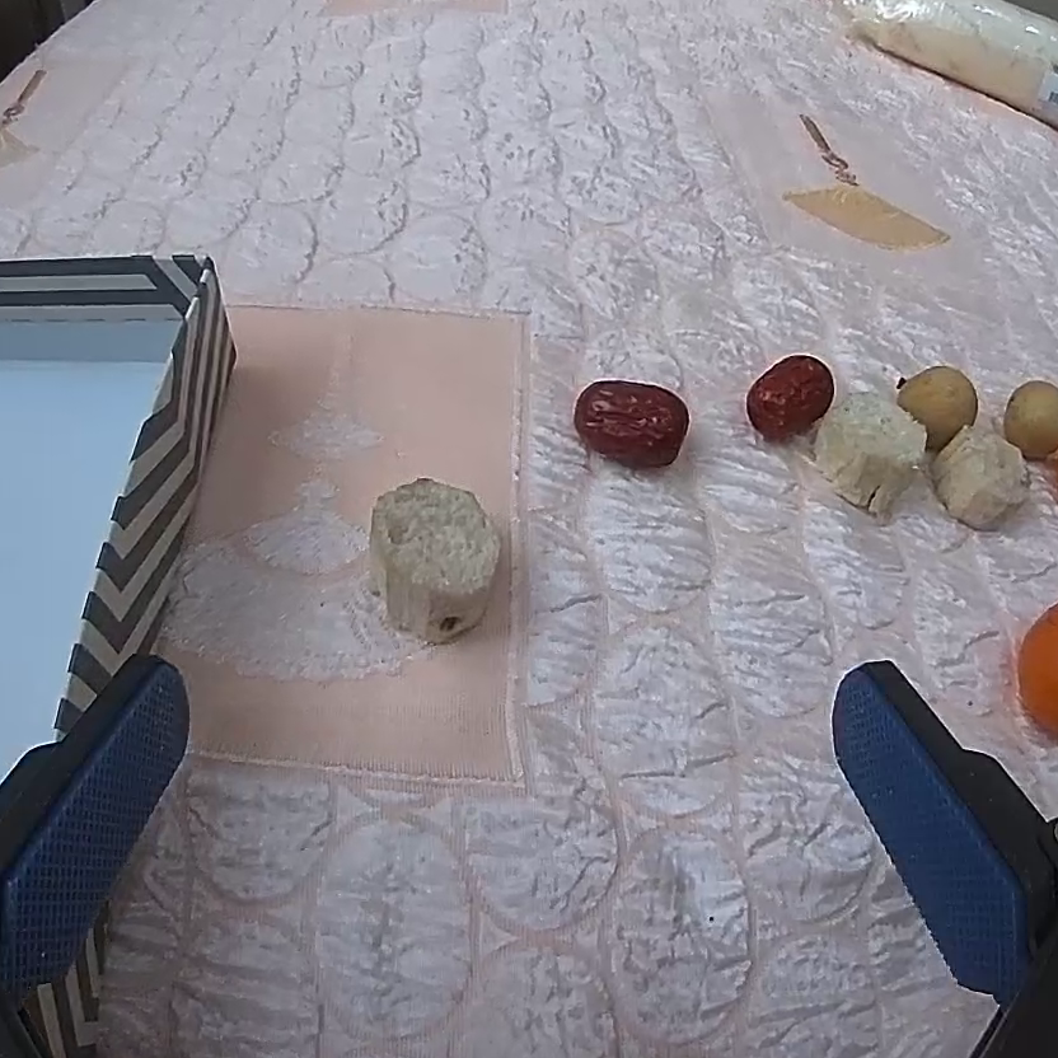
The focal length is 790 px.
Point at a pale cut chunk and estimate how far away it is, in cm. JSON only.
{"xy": [434, 560], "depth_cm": 15.4}
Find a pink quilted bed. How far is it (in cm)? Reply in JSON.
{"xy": [393, 162], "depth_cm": 27.4}
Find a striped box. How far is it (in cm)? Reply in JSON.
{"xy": [139, 467], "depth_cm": 14.0}
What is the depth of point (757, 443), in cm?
20.6
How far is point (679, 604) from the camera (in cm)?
17.3
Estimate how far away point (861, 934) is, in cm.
12.7
